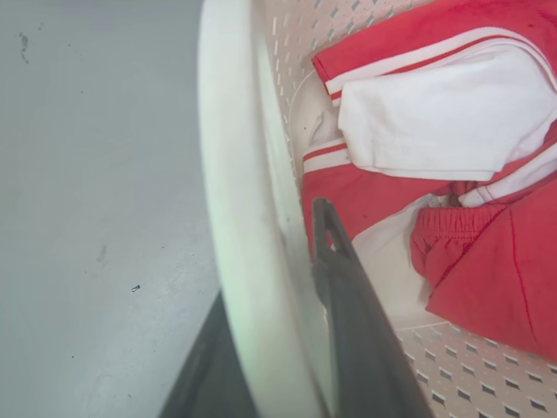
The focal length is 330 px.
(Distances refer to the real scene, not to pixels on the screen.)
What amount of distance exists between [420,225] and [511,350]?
0.086 metres

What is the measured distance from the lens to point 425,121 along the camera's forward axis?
192mm

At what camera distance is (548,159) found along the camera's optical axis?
188 mm

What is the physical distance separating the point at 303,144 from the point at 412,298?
133 millimetres

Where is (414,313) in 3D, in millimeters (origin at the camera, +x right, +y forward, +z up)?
(94, 228, -72)

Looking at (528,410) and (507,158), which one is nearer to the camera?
(528,410)

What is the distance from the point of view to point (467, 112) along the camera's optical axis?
188 mm

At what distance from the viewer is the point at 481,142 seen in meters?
0.189

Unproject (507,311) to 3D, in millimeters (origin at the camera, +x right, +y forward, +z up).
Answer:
(130, 182, -59)

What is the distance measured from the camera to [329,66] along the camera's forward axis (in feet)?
0.693

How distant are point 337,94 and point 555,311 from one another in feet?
0.577

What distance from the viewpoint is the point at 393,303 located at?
0.232 meters

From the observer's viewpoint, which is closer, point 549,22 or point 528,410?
point 528,410

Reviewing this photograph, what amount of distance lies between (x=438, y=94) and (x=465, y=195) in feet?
0.219

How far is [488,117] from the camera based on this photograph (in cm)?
18.7

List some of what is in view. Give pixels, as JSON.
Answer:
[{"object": "basket wall", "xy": [484, 395]}, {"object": "white side handle", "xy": [232, 123]}]

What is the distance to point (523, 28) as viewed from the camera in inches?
7.44
